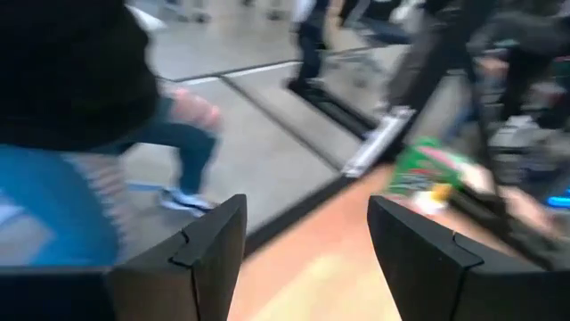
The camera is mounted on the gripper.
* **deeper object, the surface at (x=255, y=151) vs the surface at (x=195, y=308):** the surface at (x=255, y=151)
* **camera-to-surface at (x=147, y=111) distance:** 0.6 metres
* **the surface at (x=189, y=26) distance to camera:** 3.2 metres
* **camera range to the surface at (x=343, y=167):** 1.9 metres
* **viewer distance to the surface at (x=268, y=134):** 2.0 metres
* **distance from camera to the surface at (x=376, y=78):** 3.3 metres
